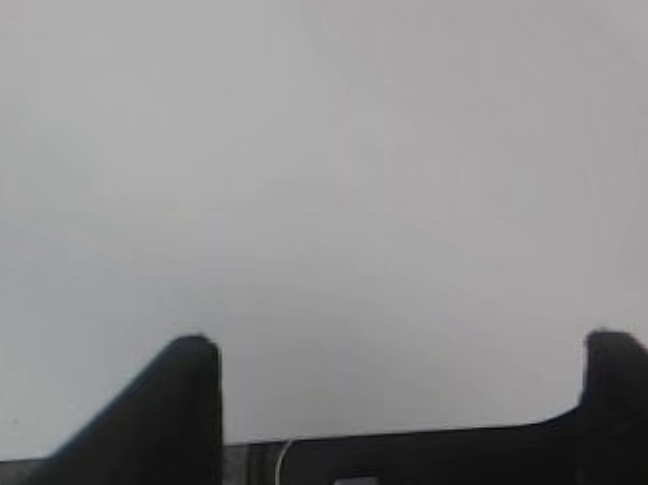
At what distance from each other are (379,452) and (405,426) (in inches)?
27.06

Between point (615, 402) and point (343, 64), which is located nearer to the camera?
point (615, 402)

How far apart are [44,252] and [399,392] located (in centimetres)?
13.3

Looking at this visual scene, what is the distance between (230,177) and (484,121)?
9.5 cm

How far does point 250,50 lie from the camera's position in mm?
345

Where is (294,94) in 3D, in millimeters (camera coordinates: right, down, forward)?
(-11, -53, 347)

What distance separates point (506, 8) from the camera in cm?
35.6

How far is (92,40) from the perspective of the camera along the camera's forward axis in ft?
1.112

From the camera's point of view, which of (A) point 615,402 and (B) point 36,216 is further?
(B) point 36,216

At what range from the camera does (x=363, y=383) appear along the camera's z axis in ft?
1.163

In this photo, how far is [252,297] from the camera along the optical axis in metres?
0.349

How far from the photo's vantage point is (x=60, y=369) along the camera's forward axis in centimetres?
34.3

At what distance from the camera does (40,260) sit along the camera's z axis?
0.340m

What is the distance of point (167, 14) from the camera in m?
0.341

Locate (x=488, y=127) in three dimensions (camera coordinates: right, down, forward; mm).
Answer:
(61, -42, 356)

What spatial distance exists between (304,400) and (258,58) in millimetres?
122

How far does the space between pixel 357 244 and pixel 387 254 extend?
0.011 m

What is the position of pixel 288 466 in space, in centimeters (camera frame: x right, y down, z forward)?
(-3.5, 22.8, 103.6)

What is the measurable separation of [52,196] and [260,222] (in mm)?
71

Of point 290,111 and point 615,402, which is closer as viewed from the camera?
point 615,402

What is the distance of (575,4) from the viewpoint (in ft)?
1.177
